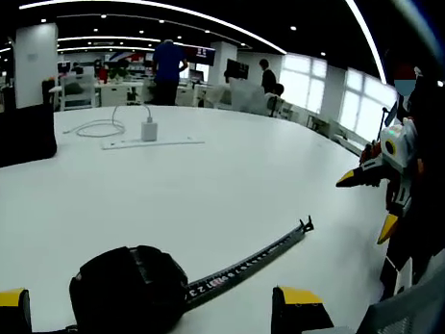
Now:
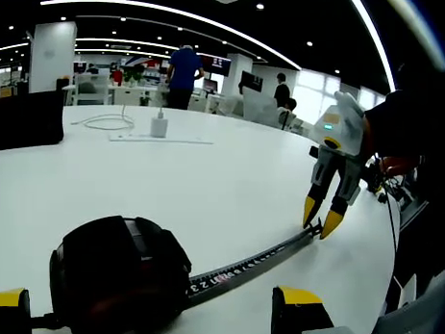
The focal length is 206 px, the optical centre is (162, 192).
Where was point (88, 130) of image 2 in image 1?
[81, 139]
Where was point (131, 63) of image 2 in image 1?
[115, 58]
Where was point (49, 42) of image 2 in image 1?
[31, 45]
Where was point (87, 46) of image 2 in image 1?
[70, 45]
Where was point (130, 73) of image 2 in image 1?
[115, 70]
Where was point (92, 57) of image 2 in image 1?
[76, 55]
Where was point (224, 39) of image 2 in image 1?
[207, 29]
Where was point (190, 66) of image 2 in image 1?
[174, 59]
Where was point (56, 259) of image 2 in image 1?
[75, 284]
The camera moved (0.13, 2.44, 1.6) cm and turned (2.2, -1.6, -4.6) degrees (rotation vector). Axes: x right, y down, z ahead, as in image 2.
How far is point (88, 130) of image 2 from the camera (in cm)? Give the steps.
In image 1: (81, 139)
Lens distortion: too large to triangulate
Depth by eye: about 52.5 cm
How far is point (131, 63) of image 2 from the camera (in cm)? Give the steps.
In image 1: (115, 58)
Lens distortion: too large to triangulate
Depth by eye: about 506.5 cm
